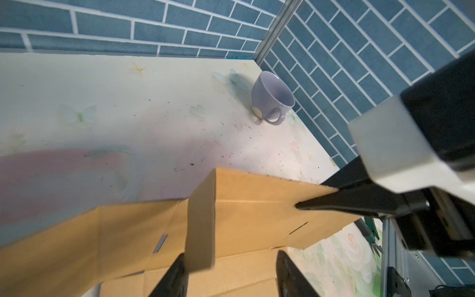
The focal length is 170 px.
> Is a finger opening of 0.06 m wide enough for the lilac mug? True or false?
False
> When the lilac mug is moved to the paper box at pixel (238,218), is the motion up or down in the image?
Down
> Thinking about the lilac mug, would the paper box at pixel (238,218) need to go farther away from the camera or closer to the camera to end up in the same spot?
Farther
